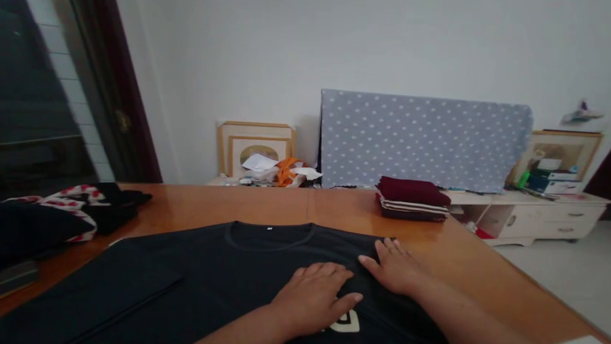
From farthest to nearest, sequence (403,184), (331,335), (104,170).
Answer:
1. (104,170)
2. (403,184)
3. (331,335)

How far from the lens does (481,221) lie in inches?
59.43

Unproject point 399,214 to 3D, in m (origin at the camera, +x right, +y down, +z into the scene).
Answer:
(0.272, 0.164, 0.635)

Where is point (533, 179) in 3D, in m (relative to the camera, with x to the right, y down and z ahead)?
(1.780, 0.078, 1.602)

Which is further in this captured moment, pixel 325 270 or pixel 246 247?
pixel 246 247

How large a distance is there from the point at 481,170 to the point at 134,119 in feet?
6.866

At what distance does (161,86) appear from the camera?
57.34 inches

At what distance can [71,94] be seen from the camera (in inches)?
51.49

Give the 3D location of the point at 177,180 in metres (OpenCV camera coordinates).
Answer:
(-0.896, 0.087, 1.787)

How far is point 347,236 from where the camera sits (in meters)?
0.532

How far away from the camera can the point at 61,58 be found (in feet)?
3.978

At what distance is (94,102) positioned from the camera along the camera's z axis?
4.181 ft

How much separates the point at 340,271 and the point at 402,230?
287mm

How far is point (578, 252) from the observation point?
1757 millimetres

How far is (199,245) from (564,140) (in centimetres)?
261.6

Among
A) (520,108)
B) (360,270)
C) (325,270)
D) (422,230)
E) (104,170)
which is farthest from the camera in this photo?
(104,170)

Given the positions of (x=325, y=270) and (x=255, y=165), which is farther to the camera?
(x=255, y=165)

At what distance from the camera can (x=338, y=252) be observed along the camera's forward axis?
1.567 ft

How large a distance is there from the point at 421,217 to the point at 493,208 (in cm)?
118.2

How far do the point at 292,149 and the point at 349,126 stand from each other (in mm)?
470

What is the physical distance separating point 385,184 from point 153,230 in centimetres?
62.8

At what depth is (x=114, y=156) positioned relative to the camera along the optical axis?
4.738 feet

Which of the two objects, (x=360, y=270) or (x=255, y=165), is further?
(x=255, y=165)
